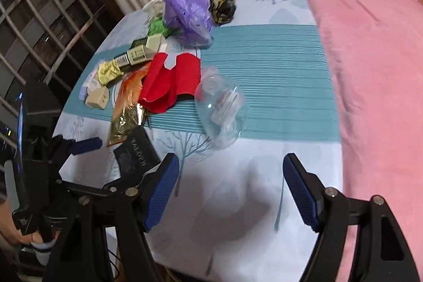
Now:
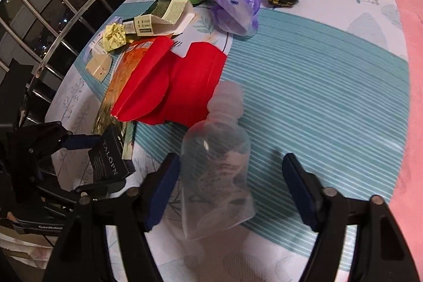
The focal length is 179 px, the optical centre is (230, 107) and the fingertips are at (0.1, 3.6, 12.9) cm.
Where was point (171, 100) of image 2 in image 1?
[173, 92]
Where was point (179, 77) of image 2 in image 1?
[175, 77]
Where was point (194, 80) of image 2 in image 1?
[187, 75]
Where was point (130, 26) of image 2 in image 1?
[123, 59]
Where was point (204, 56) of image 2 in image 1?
[188, 60]
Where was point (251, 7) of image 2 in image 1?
[206, 28]
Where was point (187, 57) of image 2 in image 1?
[177, 65]
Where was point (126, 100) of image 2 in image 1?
[147, 93]
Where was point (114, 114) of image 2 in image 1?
[143, 103]
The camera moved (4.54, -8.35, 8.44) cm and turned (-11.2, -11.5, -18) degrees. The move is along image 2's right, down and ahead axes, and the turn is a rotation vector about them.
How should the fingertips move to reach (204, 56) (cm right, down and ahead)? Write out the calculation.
Same point in image 1: (188, 60)
Lens distortion: small
Without the rotation = (188, 60) rotated by (11.2, 11.5, 18) degrees = (245, 16)
Disparity in x = 245 − 204 = 41 px
Pixels from centre = 245 − 230 = 15 px
Depth = (focal length × move right − pixels from centre × move ahead) ÷ disparity = (179 × 4.54 − 15 × 8.44) ÷ 41 = (812.66 − 126.6) ÷ 41 = 686.06 ÷ 41 = 16.7 cm
Right of the camera ≈ -2.6 cm
Down from the camera ≈ -4.9 cm
Offset = (right, down, depth) − fingertips = (-2.6, -4.9, 16.7) − (0.1, 3.6, 12.9) = (-2.7, -8.5, 3.8) cm
If I closed now, would that point be between the fingertips? no
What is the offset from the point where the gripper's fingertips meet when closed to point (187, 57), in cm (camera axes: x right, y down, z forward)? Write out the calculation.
Same point in image 1: (177, 65)
Lens distortion: small
Without the rotation = (177, 65) rotated by (11.2, 11.5, 18) degrees = (233, 19)
Disparity in x = 233 − 187 = 46 px
Pixels from centre = 233 − 230 = 3 px
Depth = (focal length × move right − pixels from centre × move ahead) ÷ disparity = (179 × 4.54 − 3 × 8.44) ÷ 46 = (812.66 − 25.32) ÷ 46 = 787.34 ÷ 46 = 17.1 cm
Right of the camera ≈ -4.3 cm
Down from the camera ≈ -5.0 cm
Offset = (right, down, depth) − fingertips = (-4.3, -5.0, 17.1) − (0.1, 3.6, 12.9) = (-4.4, -8.6, 4.2) cm
If I closed now, would that point be between the fingertips? no
